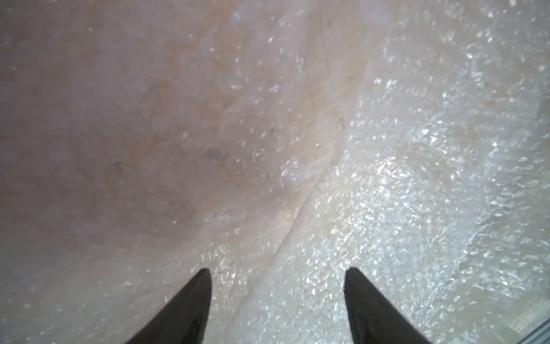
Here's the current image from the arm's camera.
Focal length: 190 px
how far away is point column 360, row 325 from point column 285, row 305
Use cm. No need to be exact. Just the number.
8
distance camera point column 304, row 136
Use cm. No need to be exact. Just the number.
11
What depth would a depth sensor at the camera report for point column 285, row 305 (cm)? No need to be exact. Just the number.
14
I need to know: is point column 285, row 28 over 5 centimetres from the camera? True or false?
True.
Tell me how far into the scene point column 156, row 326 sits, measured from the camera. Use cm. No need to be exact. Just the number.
6
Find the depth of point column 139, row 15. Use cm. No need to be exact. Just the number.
8
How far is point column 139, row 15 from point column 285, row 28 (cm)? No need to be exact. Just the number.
6
